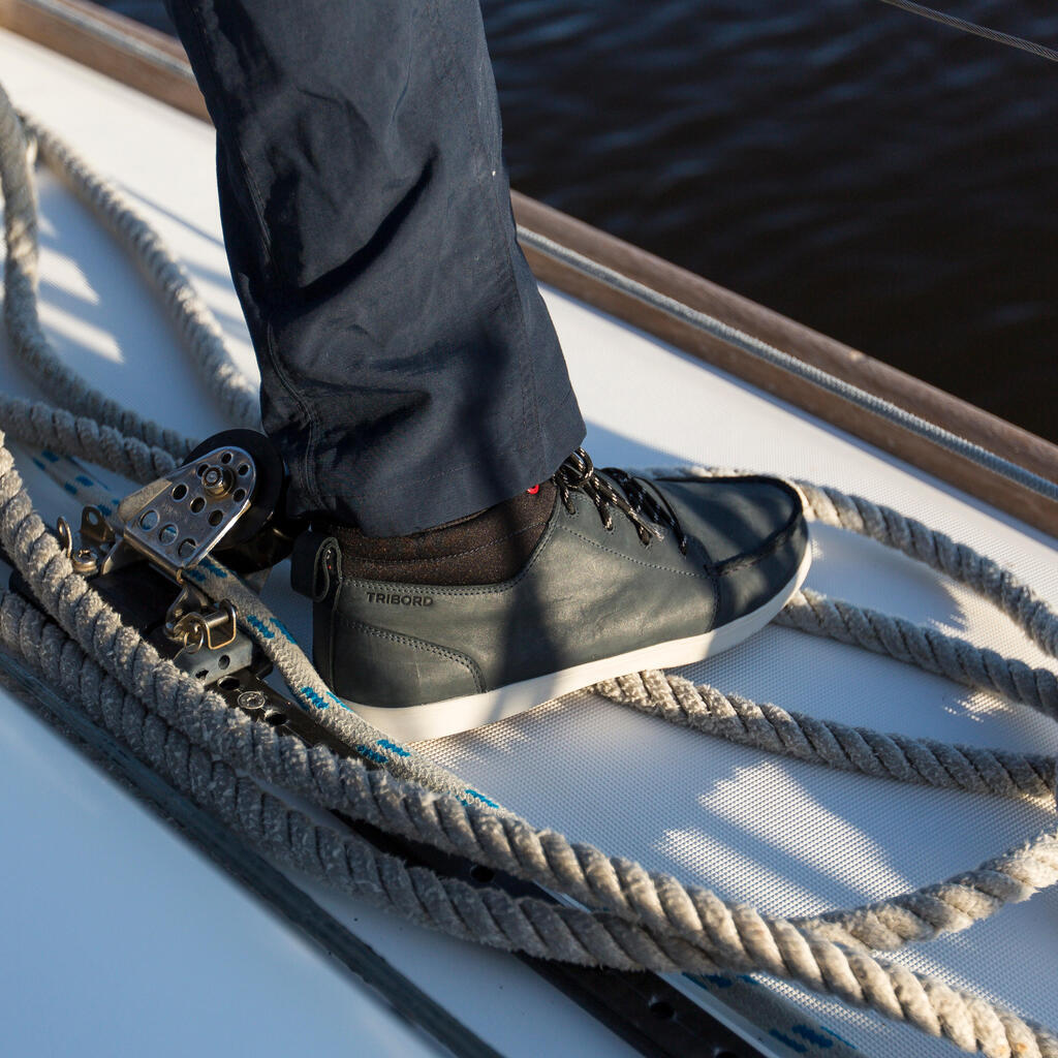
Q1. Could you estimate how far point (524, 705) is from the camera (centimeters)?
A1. 98.3 cm.

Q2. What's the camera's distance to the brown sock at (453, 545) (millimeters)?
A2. 935 mm.

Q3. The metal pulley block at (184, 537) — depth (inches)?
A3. 37.5 in.

